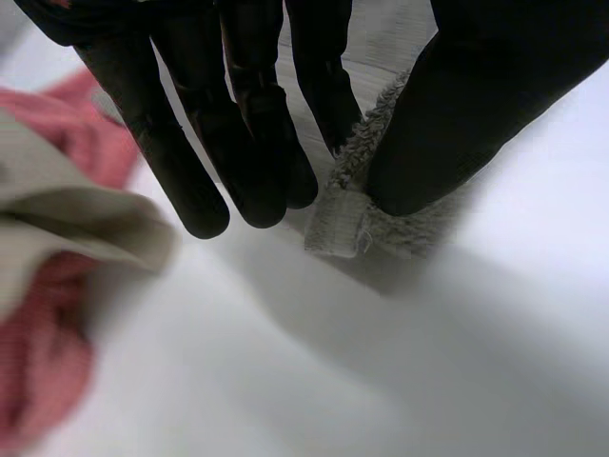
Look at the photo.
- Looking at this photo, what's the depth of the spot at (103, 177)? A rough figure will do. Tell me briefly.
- Somewhere near 281 millimeters.
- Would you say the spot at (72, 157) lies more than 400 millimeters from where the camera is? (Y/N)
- N
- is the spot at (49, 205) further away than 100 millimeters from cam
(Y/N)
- Y
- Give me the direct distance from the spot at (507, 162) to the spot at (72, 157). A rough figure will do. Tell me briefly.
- Looks like 307 millimeters.
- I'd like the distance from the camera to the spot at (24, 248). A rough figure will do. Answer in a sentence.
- The spot at (24, 248) sits about 176 millimeters away.
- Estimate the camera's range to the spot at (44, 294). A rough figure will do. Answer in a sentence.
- I'd estimate 223 millimeters.
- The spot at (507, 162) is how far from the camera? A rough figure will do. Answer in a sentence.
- The camera is 173 millimeters from the spot at (507, 162).
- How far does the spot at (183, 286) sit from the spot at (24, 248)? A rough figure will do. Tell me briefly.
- Close to 82 millimeters.
